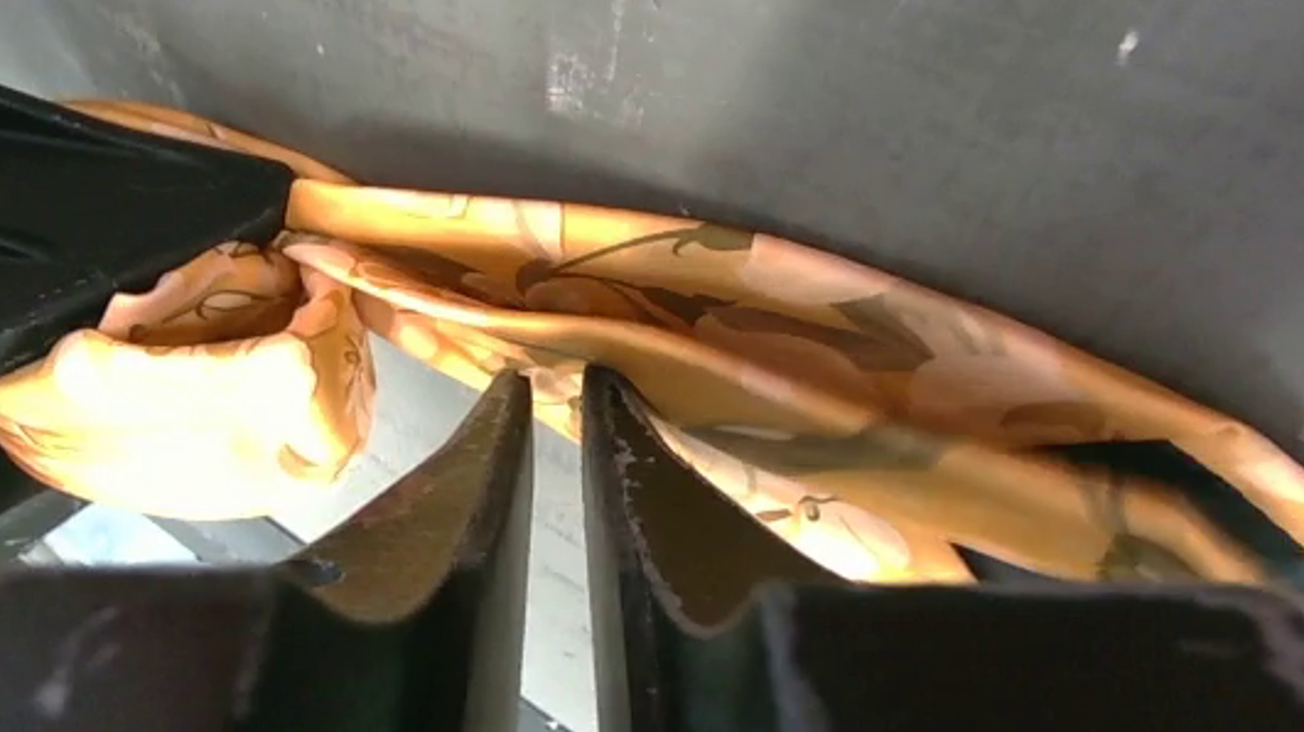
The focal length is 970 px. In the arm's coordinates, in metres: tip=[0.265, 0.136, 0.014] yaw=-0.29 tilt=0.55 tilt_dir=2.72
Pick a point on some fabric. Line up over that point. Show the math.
Fabric: at (865, 408)
Where the gripper would land: (560, 386)
Gap right in the image ≈ 0.043 m
Gap up in the image ≈ 0.031 m, ignoring height (the point only appears below the landing spot because of the viewpoint)
Image right, in the arm's axes = (cos(yaw), sin(yaw)) = (cos(-0.29), sin(-0.29)) = (0.958, -0.286)
Image up, in the arm's axes = (-sin(yaw), cos(yaw)) = (0.286, 0.958)
Move = gap right * image right + gap up * image up = 0.043 * (0.958, -0.286) + 0.031 * (0.286, 0.958) = (0.050, 0.017) m
New position = tip + move = (0.265, 0.136) + (0.050, 0.017) = (0.315, 0.153) m
Distance to move = sqrt(0.050^2 + 0.017^2) = 0.053 m
Lined up before the move (within 0.02 m)? 0.053 >= 0.02, so no
